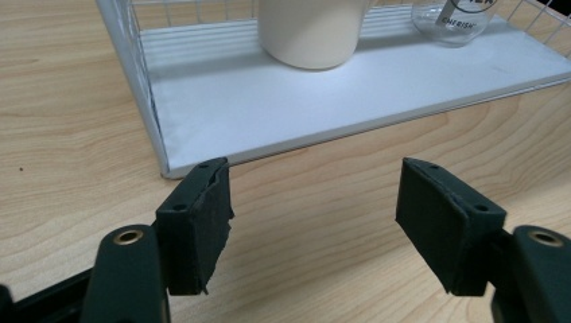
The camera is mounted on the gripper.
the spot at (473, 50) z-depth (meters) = 0.284
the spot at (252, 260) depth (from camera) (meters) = 0.155
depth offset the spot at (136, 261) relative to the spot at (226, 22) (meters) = -0.209
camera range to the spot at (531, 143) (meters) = 0.236
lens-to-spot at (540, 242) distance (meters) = 0.062
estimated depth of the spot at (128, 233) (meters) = 0.066
